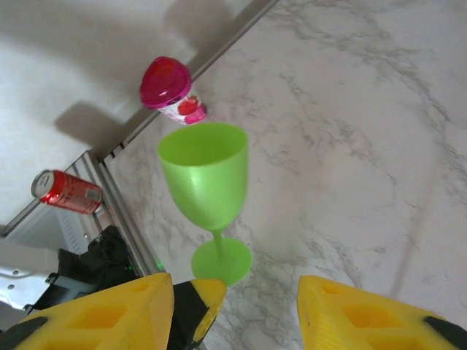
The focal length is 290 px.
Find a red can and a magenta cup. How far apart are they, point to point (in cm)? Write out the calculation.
Red can: pixel (57, 189), depth ≈ 49.7 cm
Magenta cup: pixel (168, 91), depth ≈ 46.6 cm
Offset across the image ≈ 25.7 cm
Depth offset = 49.7 - 46.6 = 3.1 cm
Total distance = sqrt(offset across the image^2 + depth offset^2) = sqrt(25.7^2 + 3.1^2) = 25.9 cm
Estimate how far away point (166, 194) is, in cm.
53.2
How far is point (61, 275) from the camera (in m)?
0.362
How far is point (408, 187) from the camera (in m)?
0.378
